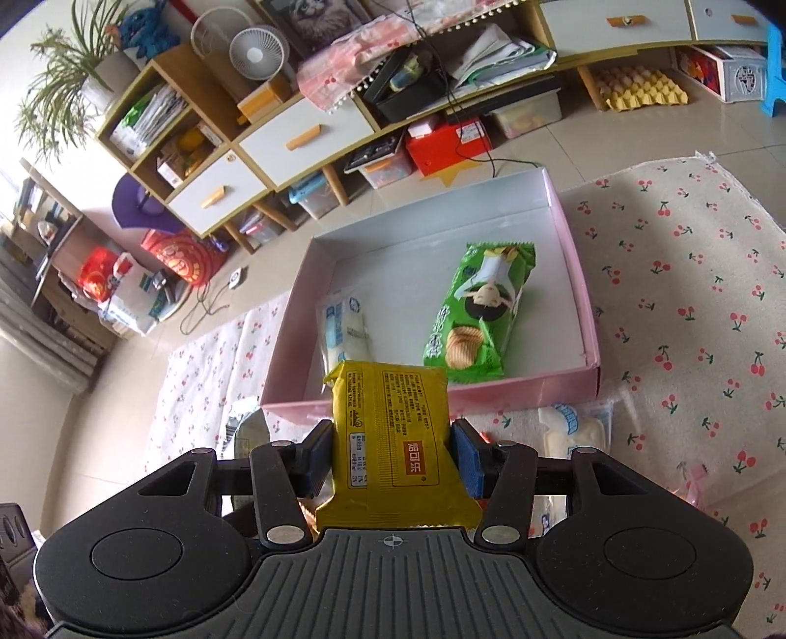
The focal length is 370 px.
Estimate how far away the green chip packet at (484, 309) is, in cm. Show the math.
True size ~ 4.7 cm
Edge pixels: (445, 298), (514, 318)
Size in the image = sqrt((514 - 445)**2 + (318 - 298)**2) = 72 px
Distance = focal length * true size / size in the image = 370 * 4.7 / 72 = 24.2 cm
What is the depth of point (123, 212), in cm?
102.2
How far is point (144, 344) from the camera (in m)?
1.545
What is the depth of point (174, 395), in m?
0.447
